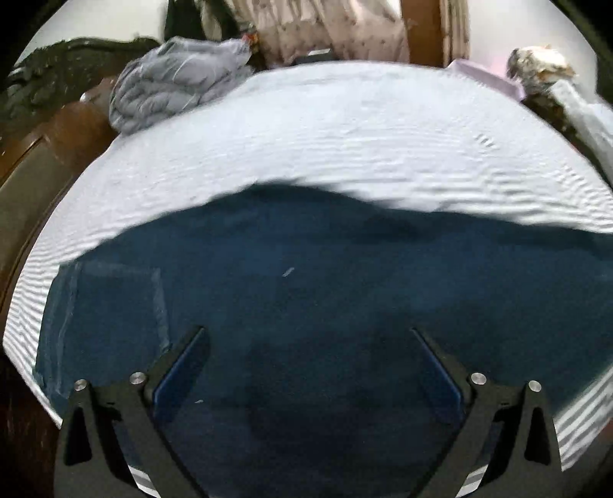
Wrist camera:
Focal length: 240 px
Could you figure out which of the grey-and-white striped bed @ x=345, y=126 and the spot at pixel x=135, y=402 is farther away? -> The grey-and-white striped bed @ x=345, y=126 is the farther one.
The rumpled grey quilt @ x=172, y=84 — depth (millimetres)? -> 584 mm, roughly.
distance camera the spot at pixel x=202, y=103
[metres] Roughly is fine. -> 0.66 m, roughly.
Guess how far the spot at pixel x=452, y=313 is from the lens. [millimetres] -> About 146 mm.
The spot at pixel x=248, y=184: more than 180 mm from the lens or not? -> Yes
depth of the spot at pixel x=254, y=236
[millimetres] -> Looks like 205 mm.
